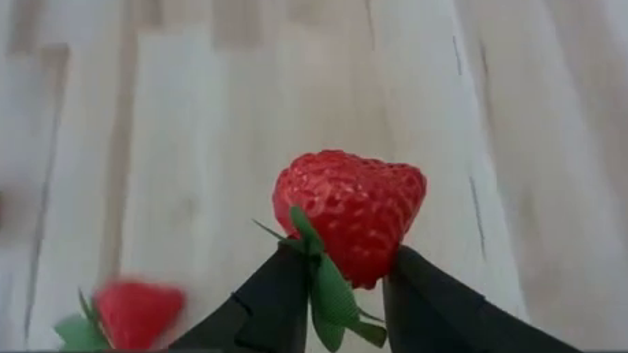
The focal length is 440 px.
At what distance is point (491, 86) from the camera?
0.706 feet

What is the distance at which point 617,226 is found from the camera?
0.18 m

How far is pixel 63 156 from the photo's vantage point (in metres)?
0.23

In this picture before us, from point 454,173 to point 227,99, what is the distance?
0.389ft

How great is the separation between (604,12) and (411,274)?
8.32 inches

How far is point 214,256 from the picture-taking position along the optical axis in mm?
201

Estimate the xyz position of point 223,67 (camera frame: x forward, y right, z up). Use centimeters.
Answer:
(23.8, -4.9, 5.8)

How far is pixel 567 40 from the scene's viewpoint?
22.0 cm

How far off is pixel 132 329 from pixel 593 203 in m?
0.20

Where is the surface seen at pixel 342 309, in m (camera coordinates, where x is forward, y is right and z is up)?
(0.092, 0.006, -0.028)

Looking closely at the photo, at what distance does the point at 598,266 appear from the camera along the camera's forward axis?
181mm

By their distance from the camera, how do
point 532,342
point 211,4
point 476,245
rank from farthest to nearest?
point 211,4, point 476,245, point 532,342

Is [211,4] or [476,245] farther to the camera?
[211,4]

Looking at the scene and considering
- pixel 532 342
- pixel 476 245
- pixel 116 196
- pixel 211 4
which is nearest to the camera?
pixel 532 342

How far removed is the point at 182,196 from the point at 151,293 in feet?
0.17

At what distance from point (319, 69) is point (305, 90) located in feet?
0.05

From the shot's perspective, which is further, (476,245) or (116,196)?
(116,196)

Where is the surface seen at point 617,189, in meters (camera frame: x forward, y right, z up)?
(0.191, 0.130, -0.006)

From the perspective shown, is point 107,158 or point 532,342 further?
point 107,158

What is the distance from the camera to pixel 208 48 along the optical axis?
24.3 centimetres

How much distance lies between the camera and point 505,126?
0.21 m

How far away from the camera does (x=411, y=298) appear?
8.1 centimetres
